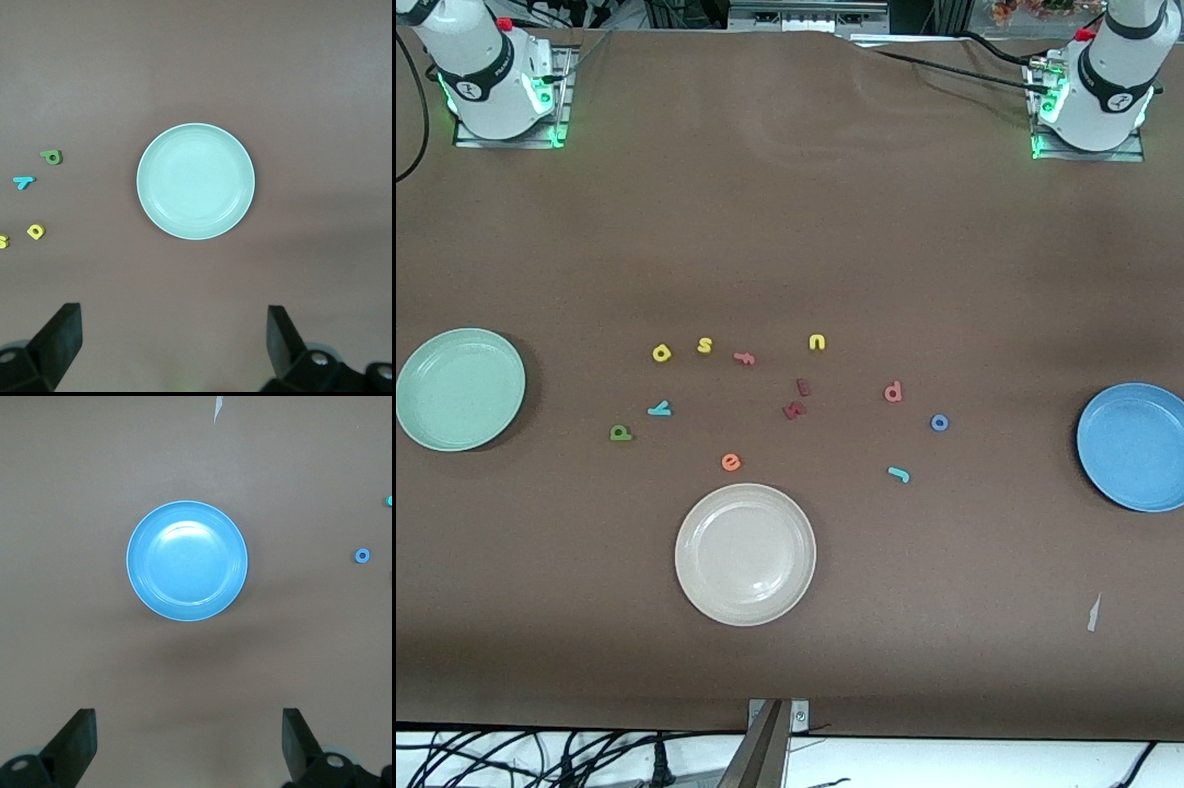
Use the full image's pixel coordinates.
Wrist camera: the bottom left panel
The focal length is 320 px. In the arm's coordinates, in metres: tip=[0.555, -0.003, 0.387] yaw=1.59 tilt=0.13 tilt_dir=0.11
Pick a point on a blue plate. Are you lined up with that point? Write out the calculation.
Blue plate: at (187, 561)
Spot straight below the gripper: (200, 582)
Offset right in the image ≈ -0.022 m
Offset up in the image ≈ 0.036 m
Image right, in the arm's axes = (cos(yaw), sin(yaw)) = (cos(1.59), sin(1.59)) = (-0.019, 1.000)
Image up, in the arm's axes = (-sin(yaw), cos(yaw)) = (-1.000, -0.019)
Move = offset right * image right + offset up * image up = -0.022 * (-0.019, 1.000) + 0.036 * (-1.000, -0.019) = (-0.036, -0.023) m
Goal = tip + move = (0.555, -0.003) + (-0.036, -0.023) = (0.519, -0.026) m
Distance to move = sqrt((-0.036)^2 + (-0.023)^2) = 0.043 m
Lined up (within 0.02 m)? 0.043 >= 0.02, so no
